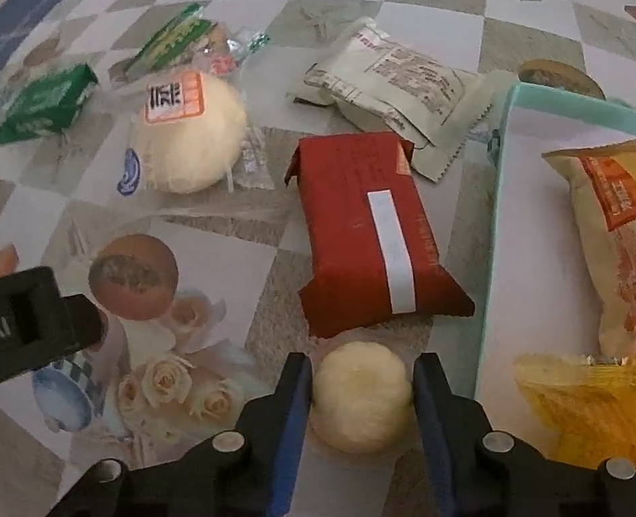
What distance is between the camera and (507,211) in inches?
6.20

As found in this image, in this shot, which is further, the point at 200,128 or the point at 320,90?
the point at 320,90

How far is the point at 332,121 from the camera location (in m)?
0.20

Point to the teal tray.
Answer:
[491, 253]

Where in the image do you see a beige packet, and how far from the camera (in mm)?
(404, 78), 177 mm

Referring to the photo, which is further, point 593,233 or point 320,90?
point 320,90

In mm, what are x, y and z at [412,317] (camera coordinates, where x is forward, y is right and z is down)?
(150, 35, 22)

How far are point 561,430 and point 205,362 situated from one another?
0.13 m

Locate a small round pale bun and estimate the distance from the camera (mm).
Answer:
(362,407), 109 mm

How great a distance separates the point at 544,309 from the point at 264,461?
0.386ft

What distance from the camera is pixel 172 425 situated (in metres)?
0.15

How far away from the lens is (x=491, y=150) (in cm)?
17.5

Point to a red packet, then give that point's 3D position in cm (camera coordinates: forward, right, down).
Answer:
(377, 240), at (13.5, 2.0, -0.6)

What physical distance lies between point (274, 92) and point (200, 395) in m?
0.15

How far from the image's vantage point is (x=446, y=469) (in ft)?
0.24

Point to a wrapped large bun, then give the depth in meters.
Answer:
[189, 135], 0.155 meters

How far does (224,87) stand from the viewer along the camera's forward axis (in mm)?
167

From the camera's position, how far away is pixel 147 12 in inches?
11.12

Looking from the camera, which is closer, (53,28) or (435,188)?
(435,188)

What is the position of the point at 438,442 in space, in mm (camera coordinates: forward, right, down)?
(82, 26, 41)

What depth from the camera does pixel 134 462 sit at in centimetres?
14.2

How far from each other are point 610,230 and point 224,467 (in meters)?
0.14
